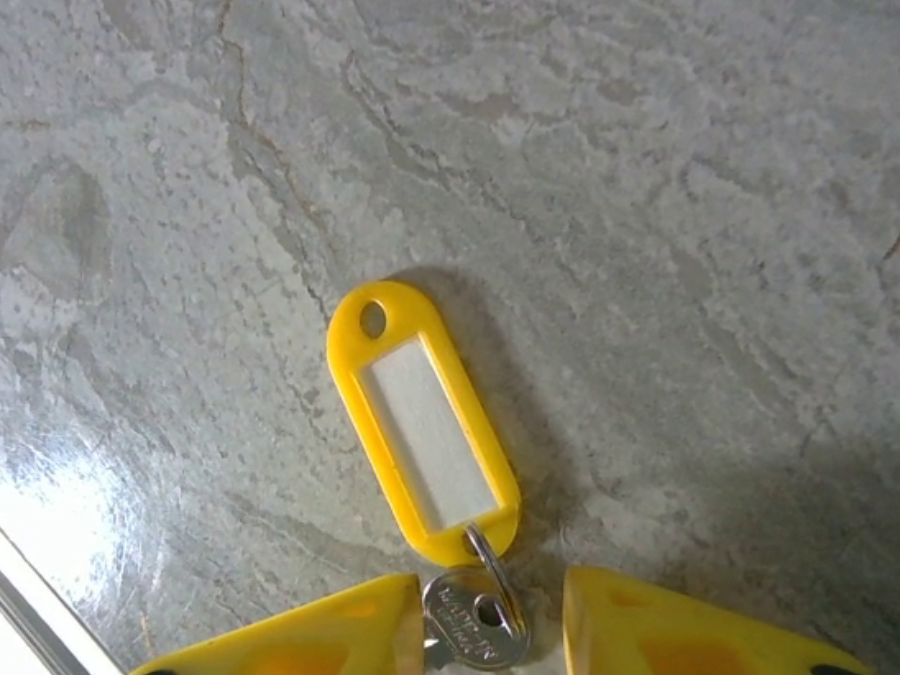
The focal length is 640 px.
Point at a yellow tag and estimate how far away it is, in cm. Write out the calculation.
Position in the image: (413, 406)
Opposite edges: (360, 288), (466, 523)
Span in the image = √((466 − 360)² + (523 − 288)²) = 258 px
Physical span ≈ 4.2 cm
Distance from the camera = focal length × physical span / span in the image = 640 × 4.2 / 258 = 10.4 cm
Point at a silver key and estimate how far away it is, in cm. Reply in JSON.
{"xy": [472, 608], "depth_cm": 10.2}
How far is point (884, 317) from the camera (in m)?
0.08
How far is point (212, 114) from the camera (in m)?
0.12
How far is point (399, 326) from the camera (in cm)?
10.2
